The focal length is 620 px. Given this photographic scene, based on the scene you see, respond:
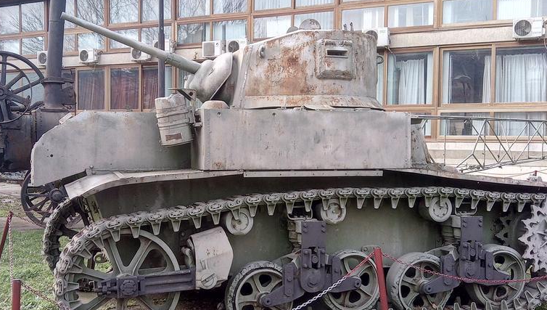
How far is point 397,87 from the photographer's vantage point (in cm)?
1680

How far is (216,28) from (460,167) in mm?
8077

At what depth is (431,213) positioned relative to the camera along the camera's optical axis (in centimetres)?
696

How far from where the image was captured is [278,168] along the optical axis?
6250mm

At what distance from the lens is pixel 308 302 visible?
607 cm

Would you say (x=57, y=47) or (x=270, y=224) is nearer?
(x=270, y=224)

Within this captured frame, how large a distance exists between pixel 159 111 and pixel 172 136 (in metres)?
0.29

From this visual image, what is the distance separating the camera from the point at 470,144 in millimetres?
15819

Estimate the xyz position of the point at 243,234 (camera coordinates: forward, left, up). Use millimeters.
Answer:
(6513, 321, -841)

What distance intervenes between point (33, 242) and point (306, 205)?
263 inches

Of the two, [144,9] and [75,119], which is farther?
[144,9]

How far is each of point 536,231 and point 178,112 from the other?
14.0ft

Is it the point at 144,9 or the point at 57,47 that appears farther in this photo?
the point at 144,9

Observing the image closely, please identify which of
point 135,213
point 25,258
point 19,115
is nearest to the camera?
point 135,213

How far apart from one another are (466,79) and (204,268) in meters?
11.8

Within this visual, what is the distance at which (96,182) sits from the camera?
224 inches

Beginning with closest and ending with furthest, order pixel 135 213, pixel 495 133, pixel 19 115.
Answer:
pixel 135 213, pixel 19 115, pixel 495 133

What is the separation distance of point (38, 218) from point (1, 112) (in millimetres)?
2546

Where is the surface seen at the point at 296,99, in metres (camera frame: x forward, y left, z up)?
(6.79, -0.24, 0.60)

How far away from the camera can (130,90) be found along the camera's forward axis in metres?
19.3

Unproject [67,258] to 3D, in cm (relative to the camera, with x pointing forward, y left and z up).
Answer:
(541, 184, -92)

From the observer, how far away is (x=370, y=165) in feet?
21.6

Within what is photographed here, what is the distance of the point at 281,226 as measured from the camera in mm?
6904
